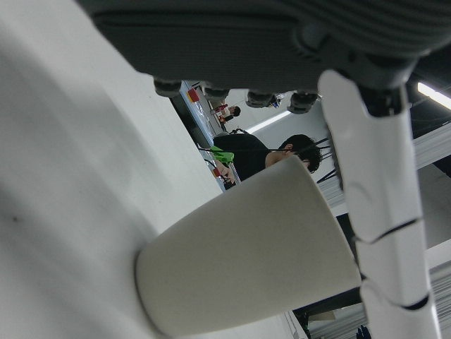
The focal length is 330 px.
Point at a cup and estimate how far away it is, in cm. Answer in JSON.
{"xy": [247, 261], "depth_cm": 15.1}
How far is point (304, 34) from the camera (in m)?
0.074
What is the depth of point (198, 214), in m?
0.178
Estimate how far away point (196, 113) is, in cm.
70.3
